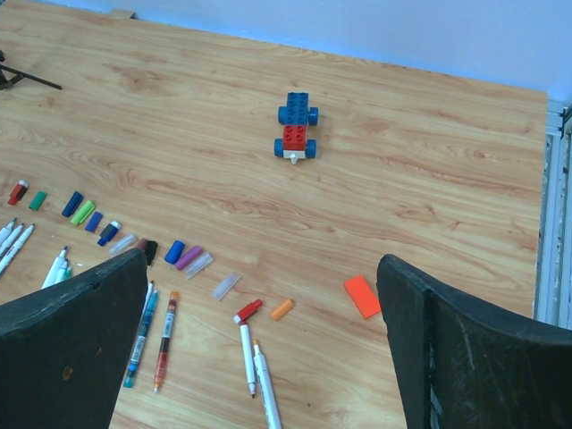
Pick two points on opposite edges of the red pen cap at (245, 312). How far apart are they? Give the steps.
Physical size ≈ 4.1 cm
Edge pixels: (235, 322), (260, 299)
Size in pixels = √((260 - 235)² + (322 - 299)²) = 34 px
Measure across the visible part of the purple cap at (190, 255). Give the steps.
Physical size ≈ 4.2 cm
Edge pixels: (175, 268), (200, 247)
Size in pixels = √((200 - 175)² + (268 - 247)²) = 33 px
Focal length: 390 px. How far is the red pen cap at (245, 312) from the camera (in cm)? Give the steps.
Distance from the camera = focal length × physical size / size in pixels = 390 × 4.1 / 34 = 47.0 cm
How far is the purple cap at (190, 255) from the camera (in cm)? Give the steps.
Distance from the camera = focal length × physical size / size in pixels = 390 × 4.2 / 33 = 49.6 cm
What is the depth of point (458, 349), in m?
0.08
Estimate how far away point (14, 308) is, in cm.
8.9
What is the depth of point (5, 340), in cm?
7.2
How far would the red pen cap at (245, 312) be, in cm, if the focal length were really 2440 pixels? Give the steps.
Distance from the camera = focal length × physical size / size in pixels = 2440 × 4.1 / 34 = 294.2 cm
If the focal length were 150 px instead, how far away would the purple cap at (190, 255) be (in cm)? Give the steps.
Distance from the camera = focal length × physical size / size in pixels = 150 × 4.2 / 33 = 19.1 cm
